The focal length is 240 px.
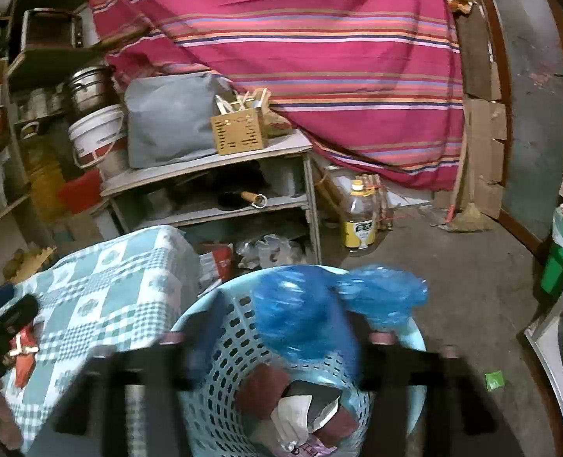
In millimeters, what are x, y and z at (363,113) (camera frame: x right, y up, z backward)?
(368, 515, -947)

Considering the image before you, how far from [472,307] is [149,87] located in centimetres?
147.4

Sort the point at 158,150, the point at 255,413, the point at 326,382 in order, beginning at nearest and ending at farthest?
the point at 255,413 → the point at 326,382 → the point at 158,150

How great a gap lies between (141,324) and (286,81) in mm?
979

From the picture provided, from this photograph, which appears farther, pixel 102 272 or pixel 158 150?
pixel 158 150

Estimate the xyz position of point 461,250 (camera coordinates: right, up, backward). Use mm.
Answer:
(890, -108, -941)

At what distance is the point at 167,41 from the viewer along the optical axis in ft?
2.469

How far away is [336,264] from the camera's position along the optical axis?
3.381ft

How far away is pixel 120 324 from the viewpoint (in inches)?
10.11

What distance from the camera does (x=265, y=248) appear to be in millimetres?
942

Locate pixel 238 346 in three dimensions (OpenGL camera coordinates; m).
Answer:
(-0.058, -0.162, -0.297)

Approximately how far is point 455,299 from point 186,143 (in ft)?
3.805

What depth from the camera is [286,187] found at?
2.632 feet

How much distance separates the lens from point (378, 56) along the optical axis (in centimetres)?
81.0

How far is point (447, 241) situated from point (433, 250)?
0.425 ft

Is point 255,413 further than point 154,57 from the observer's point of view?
No

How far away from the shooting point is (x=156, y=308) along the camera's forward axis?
0.280 m

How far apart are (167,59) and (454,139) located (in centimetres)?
152.5

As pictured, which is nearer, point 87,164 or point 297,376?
point 297,376

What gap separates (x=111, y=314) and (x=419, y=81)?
137.4 cm

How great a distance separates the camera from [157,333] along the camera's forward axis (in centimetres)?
24.2

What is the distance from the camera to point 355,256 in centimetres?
106.0

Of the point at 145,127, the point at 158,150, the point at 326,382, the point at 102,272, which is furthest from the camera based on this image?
the point at 158,150
